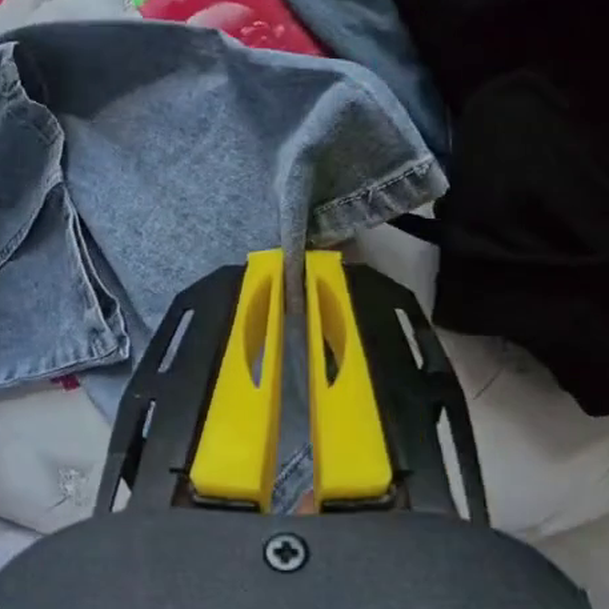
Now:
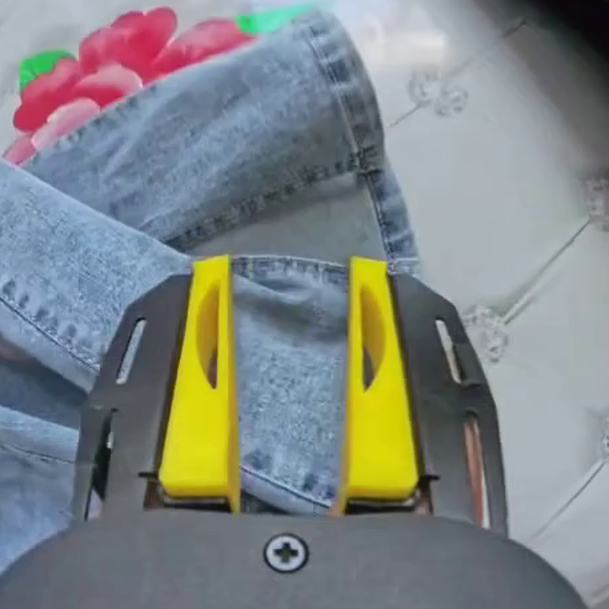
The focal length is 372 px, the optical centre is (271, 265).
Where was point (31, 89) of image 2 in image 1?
[151, 7]
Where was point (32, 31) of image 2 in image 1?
out of view
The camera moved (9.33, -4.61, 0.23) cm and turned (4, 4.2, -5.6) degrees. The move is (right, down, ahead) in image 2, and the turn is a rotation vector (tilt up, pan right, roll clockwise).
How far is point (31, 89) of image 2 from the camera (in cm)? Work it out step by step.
In image 1: (151, 7)
Lens distortion: too large to triangulate
Depth ~ 22.5 cm
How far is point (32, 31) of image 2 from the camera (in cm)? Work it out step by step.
In image 1: out of view, so can't triangulate
Depth ~ 23.8 cm
